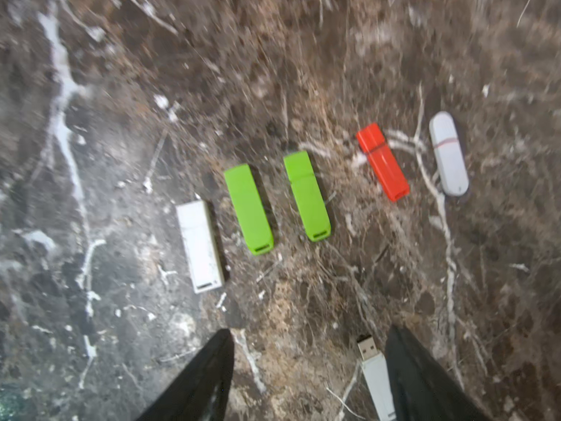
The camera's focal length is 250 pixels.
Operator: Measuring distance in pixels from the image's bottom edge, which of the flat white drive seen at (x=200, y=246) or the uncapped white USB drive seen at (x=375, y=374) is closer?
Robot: The uncapped white USB drive.
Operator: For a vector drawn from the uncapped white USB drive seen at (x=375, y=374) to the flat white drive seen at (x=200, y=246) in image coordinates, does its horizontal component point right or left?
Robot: Left.
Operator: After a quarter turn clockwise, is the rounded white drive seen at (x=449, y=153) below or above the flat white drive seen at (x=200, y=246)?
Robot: Below.
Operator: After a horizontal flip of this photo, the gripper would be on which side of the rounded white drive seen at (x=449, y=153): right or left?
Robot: Right.
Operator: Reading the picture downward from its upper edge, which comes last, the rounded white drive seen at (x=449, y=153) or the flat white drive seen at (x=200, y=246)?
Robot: The flat white drive.
